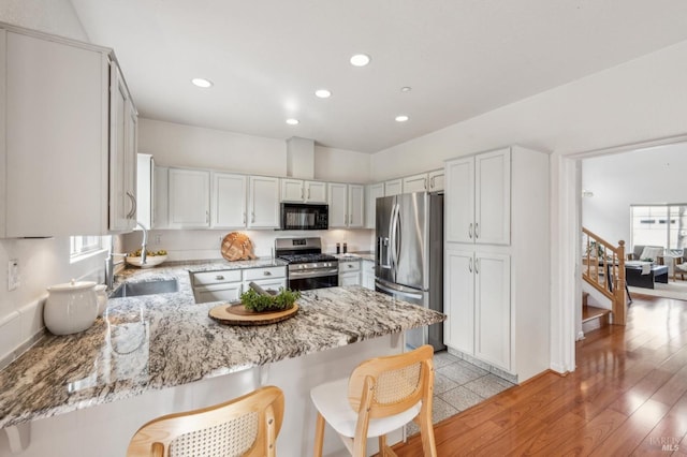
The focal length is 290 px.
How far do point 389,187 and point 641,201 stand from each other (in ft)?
25.7

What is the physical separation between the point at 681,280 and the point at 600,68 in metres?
8.31

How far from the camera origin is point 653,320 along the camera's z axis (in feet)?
14.7

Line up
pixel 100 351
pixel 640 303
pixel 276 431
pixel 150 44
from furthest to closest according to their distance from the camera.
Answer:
1. pixel 640 303
2. pixel 150 44
3. pixel 100 351
4. pixel 276 431

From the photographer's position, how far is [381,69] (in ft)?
8.09

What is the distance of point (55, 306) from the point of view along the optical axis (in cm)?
133

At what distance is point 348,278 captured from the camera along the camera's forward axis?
4.36 metres

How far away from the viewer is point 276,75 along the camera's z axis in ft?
8.45

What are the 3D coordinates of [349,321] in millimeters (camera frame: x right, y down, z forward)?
(30, 480, 1501)

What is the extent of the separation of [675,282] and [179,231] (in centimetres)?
1074

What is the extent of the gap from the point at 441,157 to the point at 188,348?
371 centimetres

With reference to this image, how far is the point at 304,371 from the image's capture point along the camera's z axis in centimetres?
155

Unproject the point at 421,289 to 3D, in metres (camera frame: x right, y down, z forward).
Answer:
(0.89, 0.69, 3.31)

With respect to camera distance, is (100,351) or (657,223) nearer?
(100,351)

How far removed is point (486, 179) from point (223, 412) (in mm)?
2862

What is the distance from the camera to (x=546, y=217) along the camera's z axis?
9.51 feet

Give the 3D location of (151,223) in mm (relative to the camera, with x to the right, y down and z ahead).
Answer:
(-2021, -51, 3064)

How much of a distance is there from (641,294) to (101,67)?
29.9 feet

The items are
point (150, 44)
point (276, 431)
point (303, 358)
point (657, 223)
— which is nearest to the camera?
point (276, 431)

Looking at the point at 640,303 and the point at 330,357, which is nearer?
the point at 330,357

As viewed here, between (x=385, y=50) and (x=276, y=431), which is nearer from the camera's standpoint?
(x=276, y=431)

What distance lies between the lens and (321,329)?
4.54ft

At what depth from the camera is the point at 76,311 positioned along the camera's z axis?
53.4 inches
